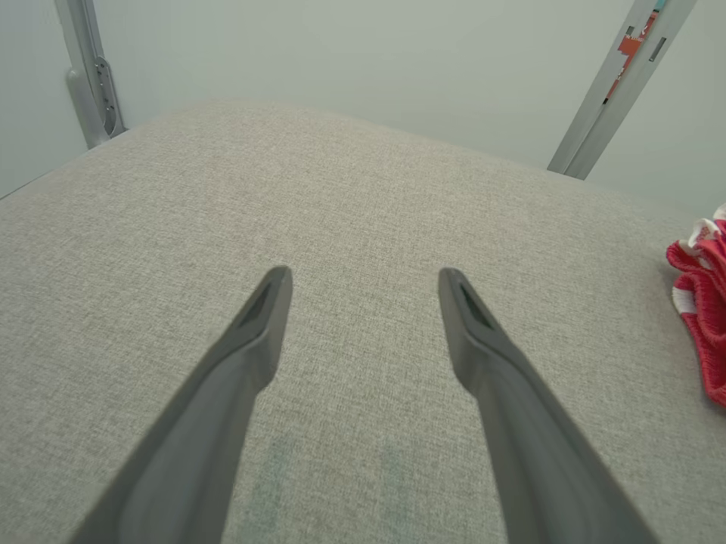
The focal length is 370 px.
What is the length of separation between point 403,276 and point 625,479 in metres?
0.145

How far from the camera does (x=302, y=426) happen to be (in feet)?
0.531

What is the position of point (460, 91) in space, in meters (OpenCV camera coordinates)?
(0.175, -0.327, 0.652)

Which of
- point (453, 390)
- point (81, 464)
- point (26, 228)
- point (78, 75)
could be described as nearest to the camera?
point (81, 464)

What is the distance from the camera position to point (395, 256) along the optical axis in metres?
0.241

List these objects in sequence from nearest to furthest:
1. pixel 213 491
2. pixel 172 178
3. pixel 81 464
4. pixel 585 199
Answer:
1. pixel 213 491
2. pixel 81 464
3. pixel 172 178
4. pixel 585 199

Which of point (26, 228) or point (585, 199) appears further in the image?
point (585, 199)

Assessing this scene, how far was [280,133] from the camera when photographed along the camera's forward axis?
355 mm

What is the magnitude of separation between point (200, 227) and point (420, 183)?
0.180 m

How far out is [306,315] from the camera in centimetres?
19.9

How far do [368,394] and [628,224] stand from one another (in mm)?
302

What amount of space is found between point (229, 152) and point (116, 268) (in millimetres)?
152

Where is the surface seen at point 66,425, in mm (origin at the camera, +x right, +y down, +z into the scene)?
(-124, 64, 148)

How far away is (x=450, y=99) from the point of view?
66.5 centimetres

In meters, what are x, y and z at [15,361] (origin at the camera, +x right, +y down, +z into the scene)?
(-0.161, 0.042, 0.161)

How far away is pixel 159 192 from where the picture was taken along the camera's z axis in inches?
10.22

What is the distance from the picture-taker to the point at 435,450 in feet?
0.536

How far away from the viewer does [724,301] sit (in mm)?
221

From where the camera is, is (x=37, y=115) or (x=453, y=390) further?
(x=37, y=115)

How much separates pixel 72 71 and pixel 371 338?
86.9 cm

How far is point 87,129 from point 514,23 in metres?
0.864

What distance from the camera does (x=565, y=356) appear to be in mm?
206

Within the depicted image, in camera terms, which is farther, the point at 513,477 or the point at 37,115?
the point at 37,115
